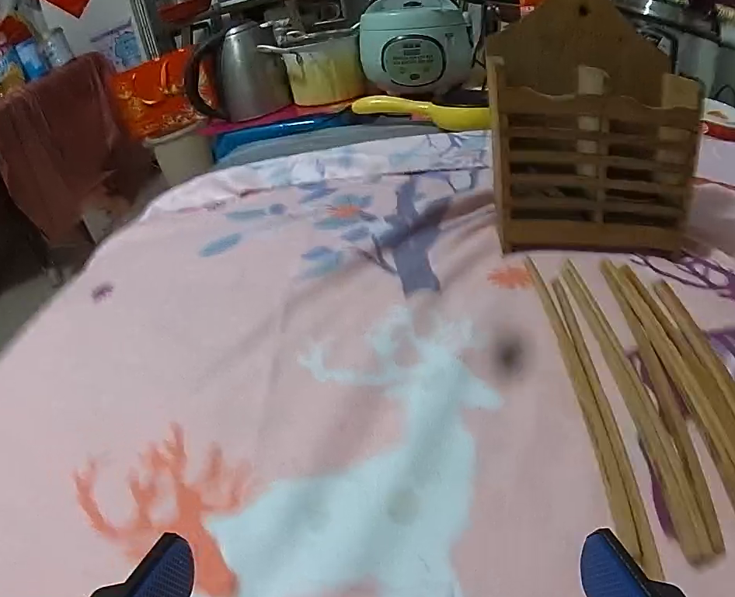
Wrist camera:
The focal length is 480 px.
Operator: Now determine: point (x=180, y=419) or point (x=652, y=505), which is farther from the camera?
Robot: point (x=180, y=419)
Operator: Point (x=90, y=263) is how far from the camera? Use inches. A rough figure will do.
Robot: 17 in
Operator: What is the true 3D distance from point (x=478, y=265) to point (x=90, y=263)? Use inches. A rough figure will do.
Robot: 15 in
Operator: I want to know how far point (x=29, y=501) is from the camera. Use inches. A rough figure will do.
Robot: 8 in
